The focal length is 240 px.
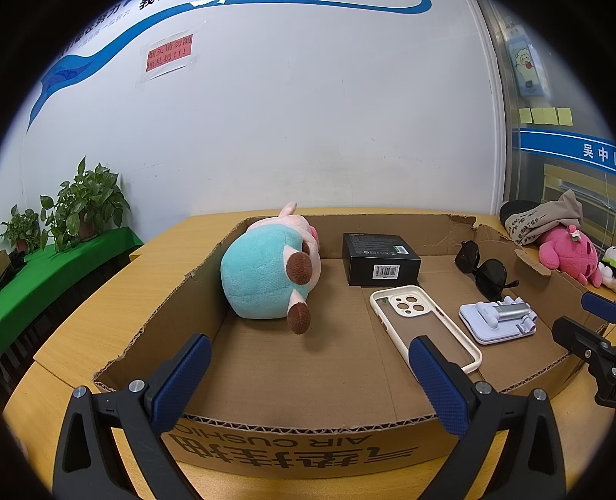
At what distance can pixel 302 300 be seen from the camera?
8.14 inches

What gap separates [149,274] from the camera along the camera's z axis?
0.37 metres

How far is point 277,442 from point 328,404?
3.43 inches

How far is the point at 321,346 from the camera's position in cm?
21.3

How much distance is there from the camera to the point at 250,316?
22.8cm

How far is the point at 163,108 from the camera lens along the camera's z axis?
0.61m

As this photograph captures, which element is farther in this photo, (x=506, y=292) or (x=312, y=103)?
(x=312, y=103)

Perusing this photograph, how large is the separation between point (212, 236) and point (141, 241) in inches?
22.53

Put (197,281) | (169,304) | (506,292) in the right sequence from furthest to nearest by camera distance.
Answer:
(506,292), (197,281), (169,304)

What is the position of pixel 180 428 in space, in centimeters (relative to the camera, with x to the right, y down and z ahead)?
(-6.4, 8.1, 8.4)

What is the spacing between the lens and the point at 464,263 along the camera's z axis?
32.1cm

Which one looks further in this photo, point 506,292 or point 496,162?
point 496,162

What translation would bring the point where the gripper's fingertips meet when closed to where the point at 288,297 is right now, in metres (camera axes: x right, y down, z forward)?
(-0.020, -0.006, 0.080)

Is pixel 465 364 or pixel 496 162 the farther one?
pixel 496 162

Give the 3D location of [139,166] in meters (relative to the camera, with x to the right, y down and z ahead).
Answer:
(-0.684, -0.398, 0.703)

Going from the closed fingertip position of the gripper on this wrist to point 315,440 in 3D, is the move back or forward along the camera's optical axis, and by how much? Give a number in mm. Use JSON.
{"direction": "back", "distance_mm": 53}

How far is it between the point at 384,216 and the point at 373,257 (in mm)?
118

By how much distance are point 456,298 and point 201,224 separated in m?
0.69

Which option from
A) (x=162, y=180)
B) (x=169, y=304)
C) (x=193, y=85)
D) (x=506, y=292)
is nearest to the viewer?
(x=169, y=304)

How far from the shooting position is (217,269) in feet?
0.79

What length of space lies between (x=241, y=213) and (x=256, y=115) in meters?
0.35

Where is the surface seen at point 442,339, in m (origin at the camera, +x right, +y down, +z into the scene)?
(0.134, 0.075, 0.205)

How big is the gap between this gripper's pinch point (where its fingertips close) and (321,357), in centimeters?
8.6

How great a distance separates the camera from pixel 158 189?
75.1 centimetres

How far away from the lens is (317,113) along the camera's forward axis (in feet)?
2.19

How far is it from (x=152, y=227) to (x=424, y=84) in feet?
3.96

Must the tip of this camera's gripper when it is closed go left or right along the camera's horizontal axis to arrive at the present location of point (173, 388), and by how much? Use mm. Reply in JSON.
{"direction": "left", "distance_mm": 48}
